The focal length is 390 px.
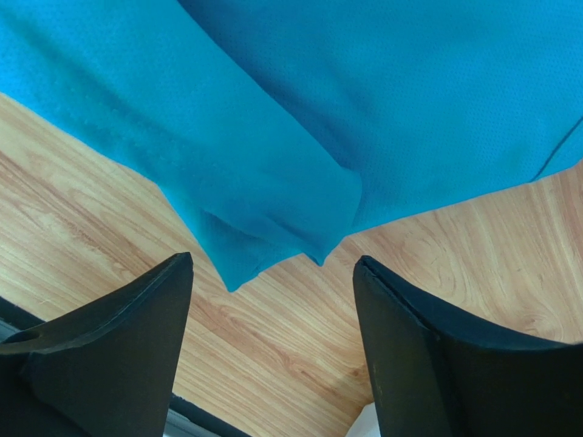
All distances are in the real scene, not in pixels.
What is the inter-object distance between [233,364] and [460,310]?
0.176 meters

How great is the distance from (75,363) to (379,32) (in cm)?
13.8

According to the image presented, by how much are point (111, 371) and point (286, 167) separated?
0.318 ft

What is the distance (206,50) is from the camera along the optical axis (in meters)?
0.123

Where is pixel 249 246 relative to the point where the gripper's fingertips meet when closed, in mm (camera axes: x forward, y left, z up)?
(27, 11, 4)

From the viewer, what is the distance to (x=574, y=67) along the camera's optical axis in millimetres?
159

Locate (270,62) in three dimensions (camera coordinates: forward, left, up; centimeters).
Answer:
(14.2, 0.8, 5.7)

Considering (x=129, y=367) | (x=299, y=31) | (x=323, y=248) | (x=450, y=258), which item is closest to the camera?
(x=129, y=367)

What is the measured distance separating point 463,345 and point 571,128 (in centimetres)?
15.5

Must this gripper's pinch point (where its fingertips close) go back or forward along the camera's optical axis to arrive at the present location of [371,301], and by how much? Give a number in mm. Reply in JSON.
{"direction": "back", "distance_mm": 27}

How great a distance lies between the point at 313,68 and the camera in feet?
0.478

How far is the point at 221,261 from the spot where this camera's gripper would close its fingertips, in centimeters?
3.5

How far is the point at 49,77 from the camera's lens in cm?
12.2

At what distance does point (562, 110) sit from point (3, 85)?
0.698 ft

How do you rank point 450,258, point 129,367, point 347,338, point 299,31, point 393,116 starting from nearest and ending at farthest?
point 129,367 → point 299,31 → point 393,116 → point 450,258 → point 347,338

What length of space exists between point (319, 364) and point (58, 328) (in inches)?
7.68

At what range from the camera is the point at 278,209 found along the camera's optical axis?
0.163 meters

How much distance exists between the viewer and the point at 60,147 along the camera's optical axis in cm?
14.9

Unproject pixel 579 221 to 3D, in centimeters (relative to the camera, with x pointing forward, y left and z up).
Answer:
(20.7, -14.8, -0.2)

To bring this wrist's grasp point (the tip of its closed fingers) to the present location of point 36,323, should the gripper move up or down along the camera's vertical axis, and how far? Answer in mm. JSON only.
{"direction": "down", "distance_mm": 41}

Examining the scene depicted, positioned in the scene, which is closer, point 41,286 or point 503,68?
point 503,68

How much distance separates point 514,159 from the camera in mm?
178

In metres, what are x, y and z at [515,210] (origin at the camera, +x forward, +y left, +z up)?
(0.197, -0.110, 0.004)

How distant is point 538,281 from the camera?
229mm

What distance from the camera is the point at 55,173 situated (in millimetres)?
154

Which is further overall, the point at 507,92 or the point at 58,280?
the point at 58,280
